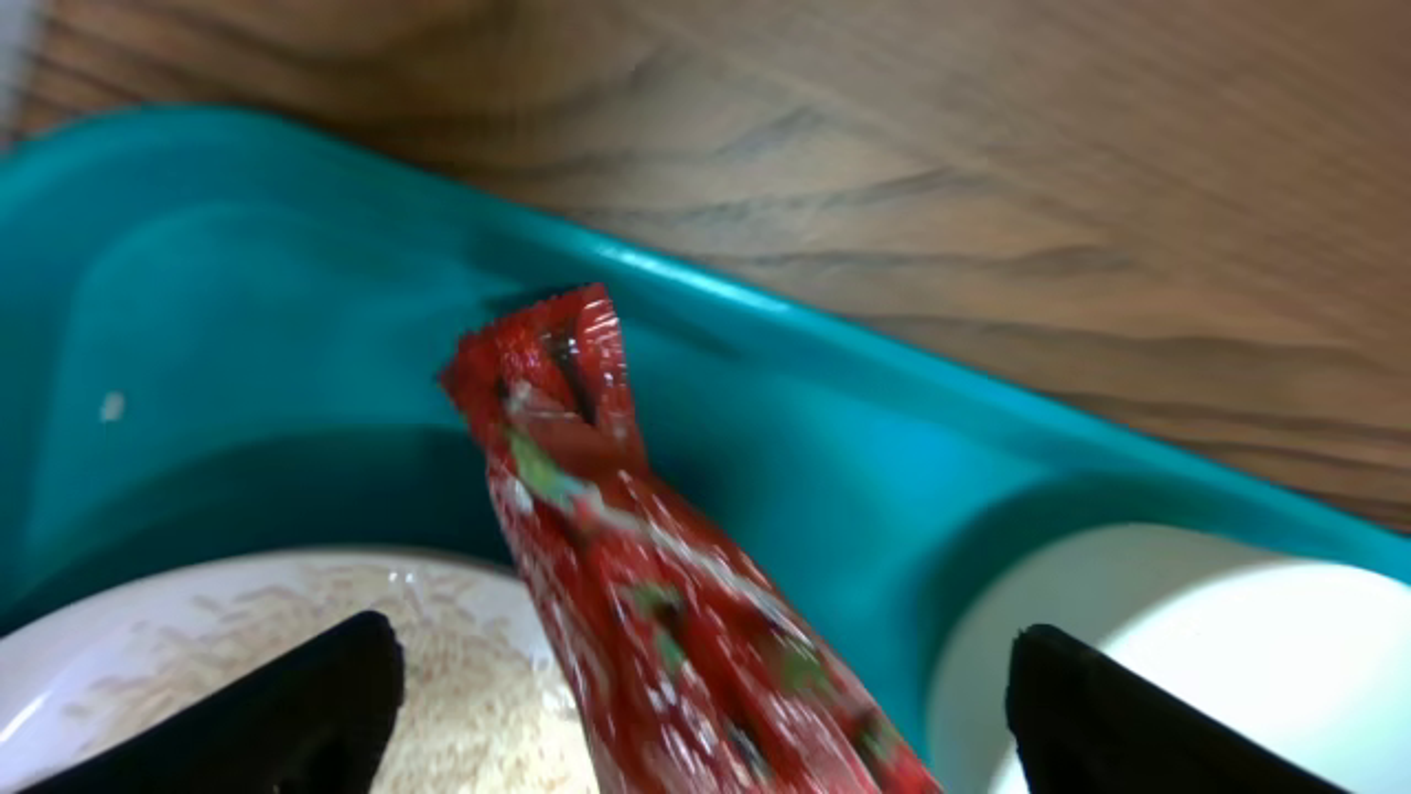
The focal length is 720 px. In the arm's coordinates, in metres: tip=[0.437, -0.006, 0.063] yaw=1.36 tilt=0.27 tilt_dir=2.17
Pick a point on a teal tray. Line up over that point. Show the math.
Teal tray: pixel (252, 274)
Going straight down, the gripper lands at: (676, 576)
Error right in the image: about -0.073 m
Error up in the image: about 0.045 m
Image right, in the arm's axes = (cos(yaw), sin(yaw)) = (cos(1.36), sin(1.36)) = (0.209, 0.978)
Image up, in the arm's axes = (-sin(yaw), cos(yaw)) = (-0.978, 0.209)
Move = error right * image right + error up * image up = -0.073 * (0.209, 0.978) + 0.045 * (-0.978, 0.209) = (-0.059, -0.062) m
New position = tip + move = (0.437, -0.006) + (-0.059, -0.062) = (0.378, -0.068) m
Distance to move = sqrt((-0.059)^2 + (-0.062)^2) = 0.086 m
Lined up before the move (within 0.02 m)? 0.086 >= 0.02, so no
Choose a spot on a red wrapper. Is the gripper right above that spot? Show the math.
Red wrapper: pixel (728, 706)
Going straight down, the gripper lands at: (676, 576)
Error right in the image: about 0.008 m
Error up in the image: about -0.022 m
Image right, in the arm's axes = (cos(yaw), sin(yaw)) = (cos(1.36), sin(1.36)) = (0.209, 0.978)
Image up, in the arm's axes = (-sin(yaw), cos(yaw)) = (-0.978, 0.209)
Move = error right * image right + error up * image up = 0.008 * (0.209, 0.978) + (-0.022) * (-0.978, 0.209) = (0.023, 0.003) m
New position = tip + move = (0.437, -0.006) + (0.023, 0.003) = (0.460, -0.003) m
Distance to move = sqrt(0.023^2 + 0.003^2) = 0.023 m
Lined up (within 0.02 m)? 0.023 >= 0.02, so no
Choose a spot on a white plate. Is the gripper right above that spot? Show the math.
White plate: pixel (128, 653)
Going straight down, the gripper lands at: (676, 576)
Error right in the image: about -0.102 m
Error up in the image: about -0.027 m
Image right, in the arm's axes = (cos(yaw), sin(yaw)) = (cos(1.36), sin(1.36)) = (0.209, 0.978)
Image up, in the arm's axes = (-sin(yaw), cos(yaw)) = (-0.978, 0.209)
Move = error right * image right + error up * image up = -0.102 * (0.209, 0.978) + (-0.027) * (-0.978, 0.209) = (0.005, -0.105) m
New position = tip + move = (0.437, -0.006) + (0.005, -0.105) = (0.442, -0.111) m
Distance to move = sqrt(0.005^2 + (-0.105)^2) = 0.105 m
Lined up (within 0.02 m)? 0.105 >= 0.02, so no
